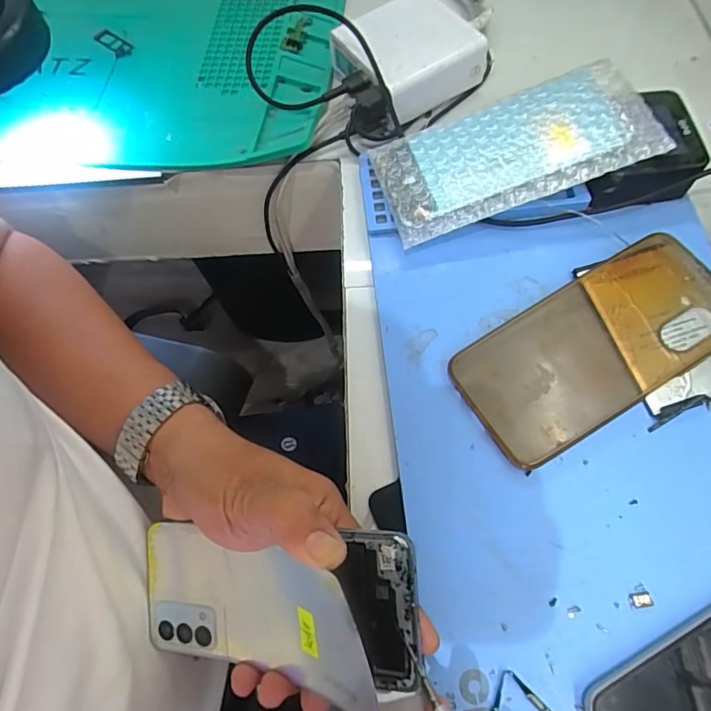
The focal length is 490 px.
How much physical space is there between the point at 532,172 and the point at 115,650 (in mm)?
362

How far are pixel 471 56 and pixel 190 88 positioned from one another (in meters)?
0.23

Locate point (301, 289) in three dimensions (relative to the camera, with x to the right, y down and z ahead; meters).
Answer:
(-0.060, -0.073, 0.541)

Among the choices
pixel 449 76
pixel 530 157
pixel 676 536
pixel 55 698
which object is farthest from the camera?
pixel 449 76

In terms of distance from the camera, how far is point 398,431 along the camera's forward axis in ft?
0.93

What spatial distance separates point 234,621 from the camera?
10.28 inches

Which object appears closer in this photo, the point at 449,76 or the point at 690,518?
the point at 690,518

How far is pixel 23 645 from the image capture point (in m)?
0.21

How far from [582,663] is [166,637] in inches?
8.62

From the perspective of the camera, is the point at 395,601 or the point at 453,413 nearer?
the point at 395,601

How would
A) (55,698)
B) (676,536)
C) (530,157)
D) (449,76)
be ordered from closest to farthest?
(55,698)
(676,536)
(530,157)
(449,76)

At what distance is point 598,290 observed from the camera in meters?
0.30

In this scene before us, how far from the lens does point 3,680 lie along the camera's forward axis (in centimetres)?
20.3

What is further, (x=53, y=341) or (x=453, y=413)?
(x=53, y=341)

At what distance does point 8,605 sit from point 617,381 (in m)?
0.32

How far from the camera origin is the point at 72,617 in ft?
0.78

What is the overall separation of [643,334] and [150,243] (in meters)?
0.41

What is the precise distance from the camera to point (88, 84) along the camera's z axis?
1.414 feet

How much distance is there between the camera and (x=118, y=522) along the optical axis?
11.28 inches

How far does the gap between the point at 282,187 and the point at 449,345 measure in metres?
0.19

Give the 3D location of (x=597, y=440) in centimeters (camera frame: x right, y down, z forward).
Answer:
(13.7, 4.8, 27.7)

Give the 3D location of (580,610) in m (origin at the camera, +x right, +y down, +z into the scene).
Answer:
(0.113, 0.128, 0.246)

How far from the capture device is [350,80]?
0.36 metres
